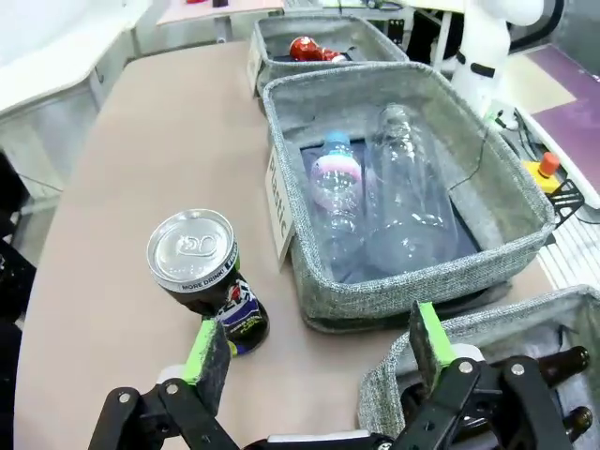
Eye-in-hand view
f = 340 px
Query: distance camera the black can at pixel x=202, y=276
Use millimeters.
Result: 181 mm
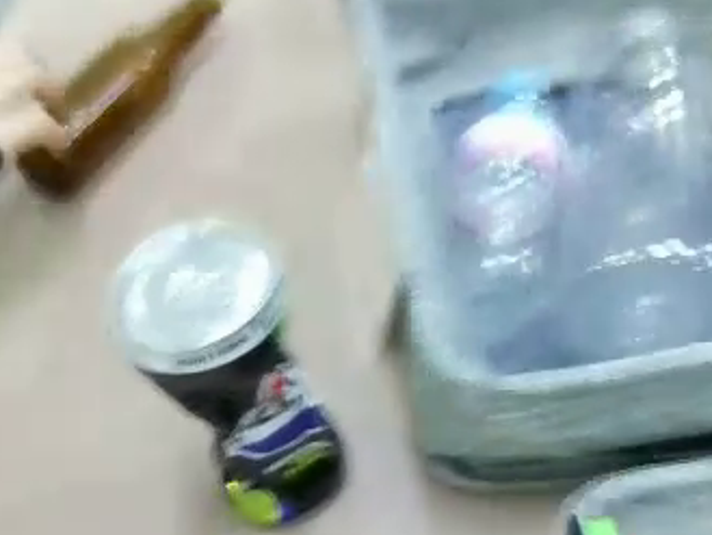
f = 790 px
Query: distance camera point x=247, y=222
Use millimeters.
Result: 439 mm
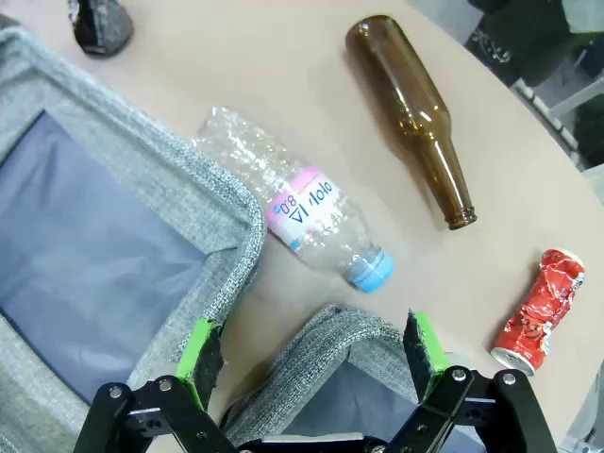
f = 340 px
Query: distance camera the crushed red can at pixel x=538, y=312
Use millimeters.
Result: 261 mm
